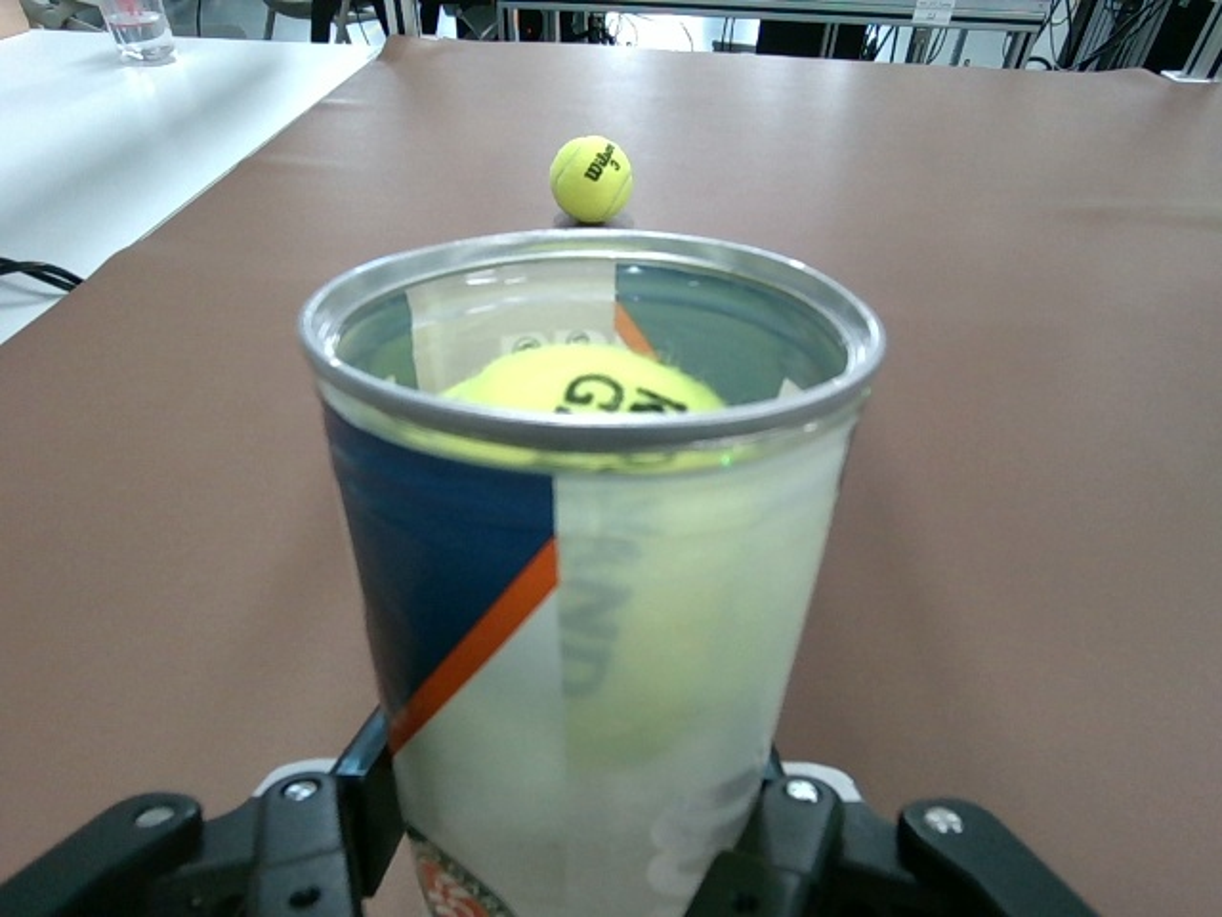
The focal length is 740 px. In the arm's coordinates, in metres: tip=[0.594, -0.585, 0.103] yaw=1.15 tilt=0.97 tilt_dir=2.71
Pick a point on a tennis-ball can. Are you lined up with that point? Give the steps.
Tennis-ball can: pixel (587, 581)
Where the gripper would land if lowered straight down: below the image
Gap right in the image ≈ 0.006 m
Gap up in the image ≈ -0.031 m, ignoring height (the point only appears above the landing spot because of the viewpoint)
Image right, in the arm's axes = (cos(yaw), sin(yaw)) = (cos(1.15), sin(1.15)) = (0.408, 0.913)
Image up, in the arm's axes = (-sin(yaw), cos(yaw)) = (-0.913, 0.408)
Move = gap right · image right + gap up · image up = 0.006 · (0.408, 0.913) + (-0.031) · (-0.913, 0.408) = (0.031, -0.007) m
Target = tip + move = (0.594, -0.585) + (0.031, -0.007) = (0.625, -0.592) m
Distance to move = √(0.031² + (-0.007)²) = 0.032 m
Lined up (within 0.02 m)? 0.032 ≥ 0.02, so no
